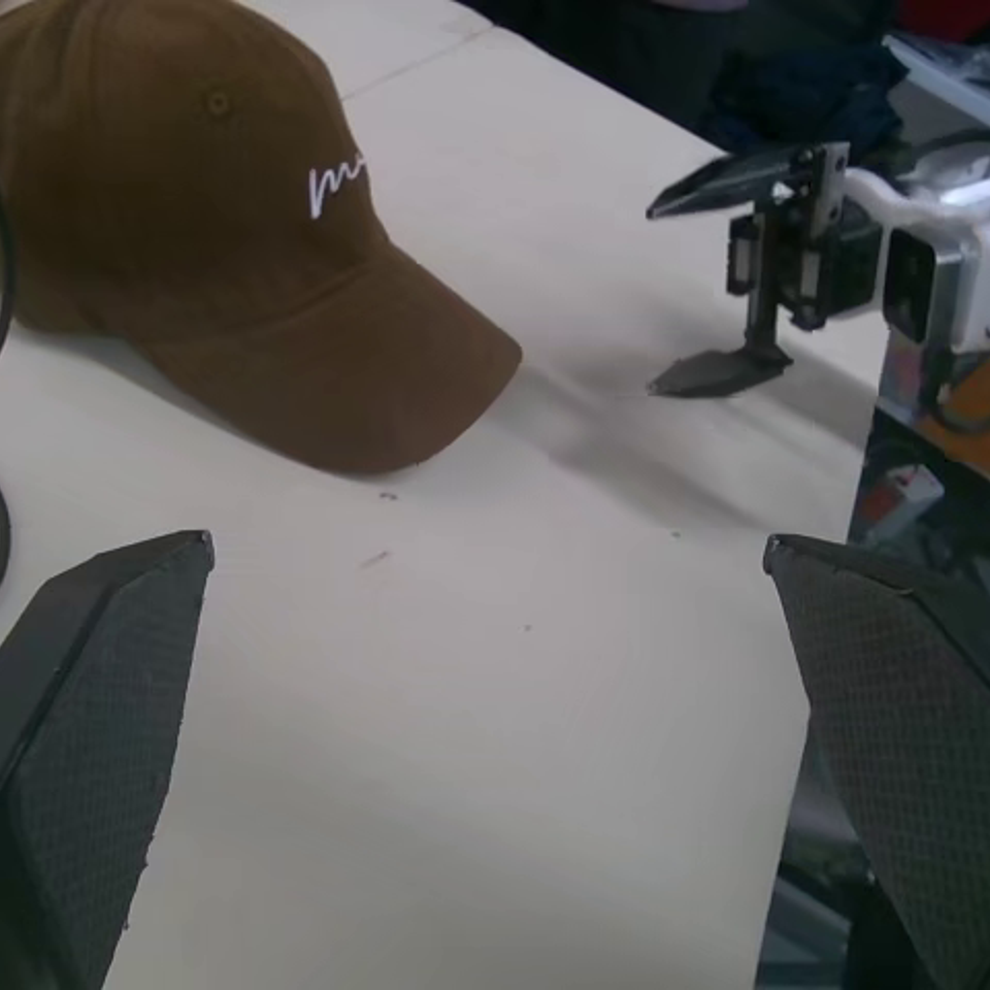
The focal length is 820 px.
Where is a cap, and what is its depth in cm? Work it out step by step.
Location: (211, 227)
Edges: (155, 365), (313, 54)
Apparent span = sqrt((313 - 155)^2 + (365 - 54)^2) = 349 px
Physical span: about 13.4 cm
Distance from the camera = focal length * physical span / apparent span = 820 * 13.4 / 349 = 31.5 cm
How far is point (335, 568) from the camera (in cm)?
29.9
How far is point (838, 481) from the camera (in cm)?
42.3
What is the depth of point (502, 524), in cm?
33.7
